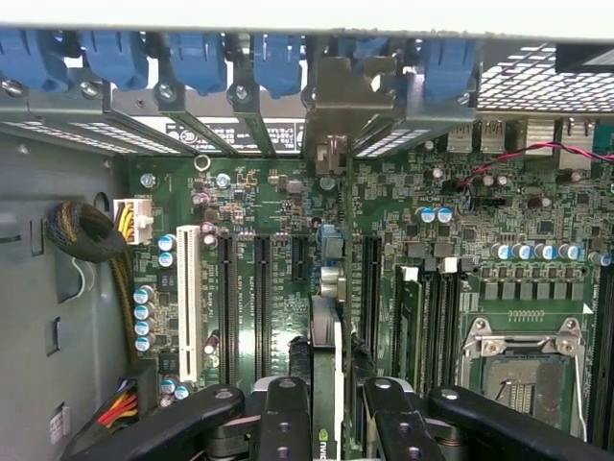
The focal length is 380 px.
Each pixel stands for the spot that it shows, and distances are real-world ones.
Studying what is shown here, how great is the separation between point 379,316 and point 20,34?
193mm

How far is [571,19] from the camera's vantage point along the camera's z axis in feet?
0.21

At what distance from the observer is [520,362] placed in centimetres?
22.4

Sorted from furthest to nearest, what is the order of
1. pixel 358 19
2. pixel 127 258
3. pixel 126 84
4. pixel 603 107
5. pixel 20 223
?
pixel 127 258
pixel 603 107
pixel 20 223
pixel 126 84
pixel 358 19

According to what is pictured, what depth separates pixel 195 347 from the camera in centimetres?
20.6

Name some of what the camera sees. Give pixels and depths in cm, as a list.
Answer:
- motherboard (270, 192): 21.3 cm
- gpu (326, 365): 13.6 cm

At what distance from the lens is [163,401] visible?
0.21m

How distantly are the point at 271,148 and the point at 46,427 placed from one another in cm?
15.5

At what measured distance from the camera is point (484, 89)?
0.15 metres

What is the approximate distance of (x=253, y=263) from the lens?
0.708ft

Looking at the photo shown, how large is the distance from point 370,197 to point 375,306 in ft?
0.20

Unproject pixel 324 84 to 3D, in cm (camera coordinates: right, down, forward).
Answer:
(0.5, -4.1, 10.2)

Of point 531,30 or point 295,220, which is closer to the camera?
point 531,30

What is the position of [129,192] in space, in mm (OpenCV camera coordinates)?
(-99, -24, 210)

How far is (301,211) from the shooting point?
214 millimetres

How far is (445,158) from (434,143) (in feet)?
0.04

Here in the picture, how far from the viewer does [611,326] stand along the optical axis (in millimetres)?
224

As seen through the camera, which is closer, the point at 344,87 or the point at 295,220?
the point at 344,87
